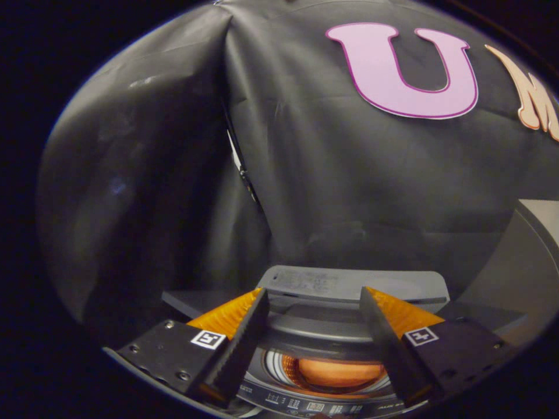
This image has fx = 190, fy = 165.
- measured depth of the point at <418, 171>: 0.202 metres
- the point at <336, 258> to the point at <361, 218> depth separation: 0.060 metres
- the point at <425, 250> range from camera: 0.255 metres
